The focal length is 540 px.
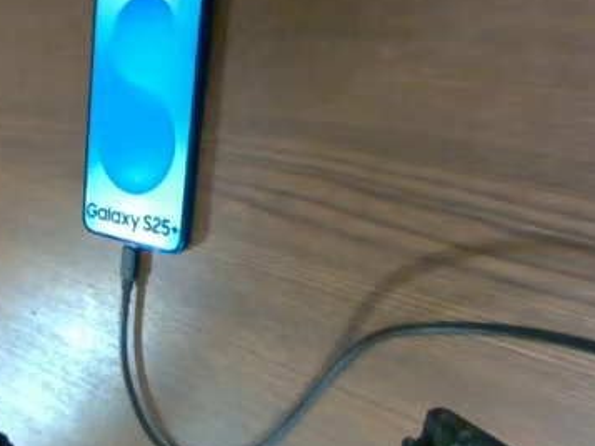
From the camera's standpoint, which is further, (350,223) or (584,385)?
(350,223)

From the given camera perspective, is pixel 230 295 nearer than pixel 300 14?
No

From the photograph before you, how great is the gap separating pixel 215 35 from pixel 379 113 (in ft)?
0.303

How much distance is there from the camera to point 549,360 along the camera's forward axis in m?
0.219

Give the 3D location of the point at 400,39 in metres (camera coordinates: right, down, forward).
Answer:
(0.041, -0.075, 0.230)

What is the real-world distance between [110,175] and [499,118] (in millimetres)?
193

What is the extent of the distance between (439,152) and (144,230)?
0.153 metres

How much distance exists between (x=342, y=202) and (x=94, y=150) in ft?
0.479

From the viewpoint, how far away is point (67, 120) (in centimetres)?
31.2

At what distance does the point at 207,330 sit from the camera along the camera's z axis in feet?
0.927

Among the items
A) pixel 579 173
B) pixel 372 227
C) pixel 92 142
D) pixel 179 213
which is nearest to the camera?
pixel 579 173

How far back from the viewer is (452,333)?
23.2cm

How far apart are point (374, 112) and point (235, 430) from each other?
174 millimetres

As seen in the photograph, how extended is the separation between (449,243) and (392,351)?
53 millimetres

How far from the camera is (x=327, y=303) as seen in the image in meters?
0.253

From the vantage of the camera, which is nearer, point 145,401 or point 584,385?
point 584,385

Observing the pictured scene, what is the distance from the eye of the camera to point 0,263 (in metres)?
0.351

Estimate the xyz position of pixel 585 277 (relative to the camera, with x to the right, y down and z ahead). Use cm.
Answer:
(10.2, 2.0, 21.2)

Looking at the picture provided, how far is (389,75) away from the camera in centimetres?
23.4

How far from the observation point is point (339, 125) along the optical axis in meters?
0.244

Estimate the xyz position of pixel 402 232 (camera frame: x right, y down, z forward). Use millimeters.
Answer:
(43, 4, 237)

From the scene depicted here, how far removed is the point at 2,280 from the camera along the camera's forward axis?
352mm

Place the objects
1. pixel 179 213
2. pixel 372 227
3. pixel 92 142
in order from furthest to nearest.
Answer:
pixel 92 142 → pixel 179 213 → pixel 372 227
